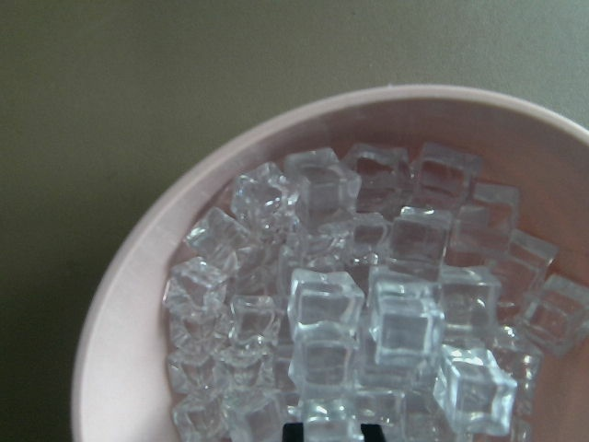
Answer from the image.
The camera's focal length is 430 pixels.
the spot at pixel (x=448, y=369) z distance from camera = 15.7cm
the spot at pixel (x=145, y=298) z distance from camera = 15.5cm
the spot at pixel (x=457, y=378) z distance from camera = 14.9cm
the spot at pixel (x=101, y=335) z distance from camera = 12.4cm
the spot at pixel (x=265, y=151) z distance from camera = 14.1cm
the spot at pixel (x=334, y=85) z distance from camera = 20.7cm
